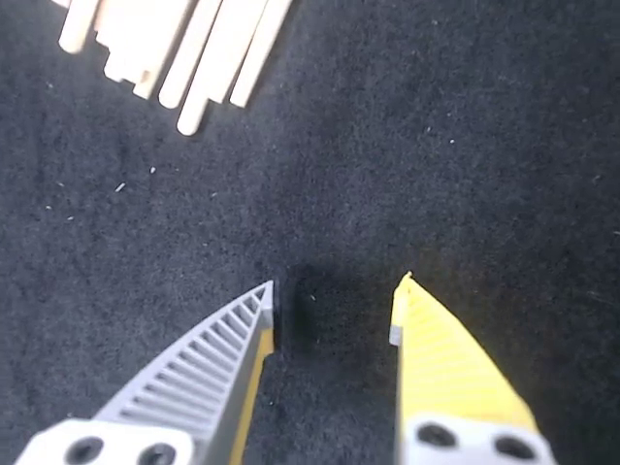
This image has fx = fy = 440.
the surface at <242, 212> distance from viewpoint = 5.1 in
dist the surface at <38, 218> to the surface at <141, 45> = 2.5 in
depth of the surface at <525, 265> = 4.8 in
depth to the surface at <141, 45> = 4.9 in
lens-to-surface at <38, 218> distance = 5.4 in
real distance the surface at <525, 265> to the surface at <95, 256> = 4.9 in
